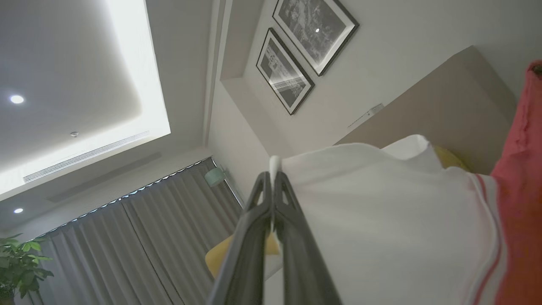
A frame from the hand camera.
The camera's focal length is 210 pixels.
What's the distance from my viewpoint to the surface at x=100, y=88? 182 cm
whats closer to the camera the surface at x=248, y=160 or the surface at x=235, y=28 the surface at x=235, y=28
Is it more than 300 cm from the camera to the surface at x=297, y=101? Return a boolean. false
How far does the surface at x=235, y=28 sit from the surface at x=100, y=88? 134 cm
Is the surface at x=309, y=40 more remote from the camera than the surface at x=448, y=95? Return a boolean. true
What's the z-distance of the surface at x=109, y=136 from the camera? 240 cm
